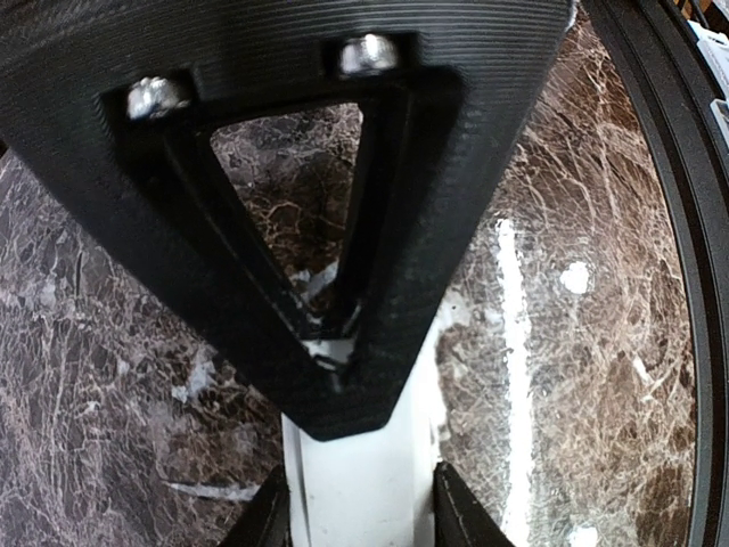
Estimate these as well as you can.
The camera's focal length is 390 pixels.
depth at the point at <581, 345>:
10.6 cm
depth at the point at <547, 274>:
11.3 cm
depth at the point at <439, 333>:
11.1 cm
